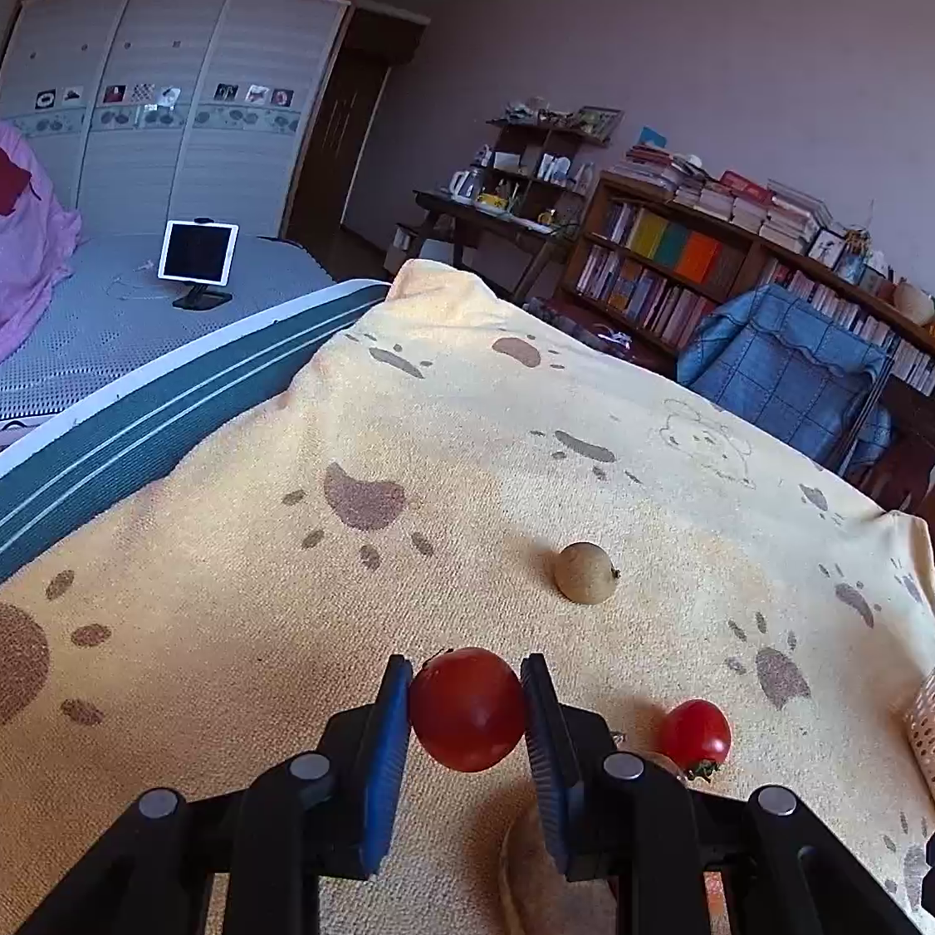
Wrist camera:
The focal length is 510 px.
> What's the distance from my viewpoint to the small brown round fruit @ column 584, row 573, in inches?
About 8.3 inches.
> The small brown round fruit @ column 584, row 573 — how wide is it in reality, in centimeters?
About 2.7 centimeters.
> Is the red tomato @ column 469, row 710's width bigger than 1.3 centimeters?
Yes.
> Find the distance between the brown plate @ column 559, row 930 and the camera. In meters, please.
About 0.100 meters.
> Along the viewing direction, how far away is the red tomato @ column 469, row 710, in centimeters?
About 10.8 centimeters.
